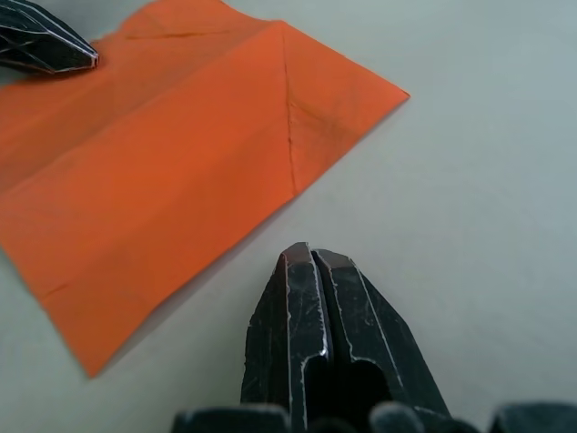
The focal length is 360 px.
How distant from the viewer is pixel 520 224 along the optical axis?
107 millimetres

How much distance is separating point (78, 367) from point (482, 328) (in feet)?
0.35

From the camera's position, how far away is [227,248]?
11.0 cm

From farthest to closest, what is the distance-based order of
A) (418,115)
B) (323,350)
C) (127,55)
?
1. (127,55)
2. (418,115)
3. (323,350)

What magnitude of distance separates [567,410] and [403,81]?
0.420 feet

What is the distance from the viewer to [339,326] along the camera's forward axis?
0.208 feet

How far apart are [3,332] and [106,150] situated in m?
0.07

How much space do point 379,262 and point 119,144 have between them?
10.3cm

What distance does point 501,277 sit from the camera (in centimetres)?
9.8

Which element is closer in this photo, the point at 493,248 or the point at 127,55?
the point at 493,248

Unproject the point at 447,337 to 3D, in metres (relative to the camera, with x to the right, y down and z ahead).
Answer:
(0.041, 0.031, 0.090)

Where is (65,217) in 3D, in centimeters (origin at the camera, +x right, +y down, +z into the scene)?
(-7.5, 0.1, 11.8)

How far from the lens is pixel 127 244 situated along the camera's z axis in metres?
0.11

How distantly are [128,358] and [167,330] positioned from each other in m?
0.01

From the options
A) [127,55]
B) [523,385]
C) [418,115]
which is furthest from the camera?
[127,55]

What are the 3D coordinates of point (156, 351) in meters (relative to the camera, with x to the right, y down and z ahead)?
(-0.036, 0.037, 0.096)

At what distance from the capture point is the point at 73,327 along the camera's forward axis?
100 mm

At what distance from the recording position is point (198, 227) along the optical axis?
113 millimetres

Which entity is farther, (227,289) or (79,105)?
(79,105)

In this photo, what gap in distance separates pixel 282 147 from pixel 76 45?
0.363ft

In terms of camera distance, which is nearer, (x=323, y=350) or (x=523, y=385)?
(x=323, y=350)

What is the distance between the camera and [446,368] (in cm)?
8.6

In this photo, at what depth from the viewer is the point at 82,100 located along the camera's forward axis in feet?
0.50
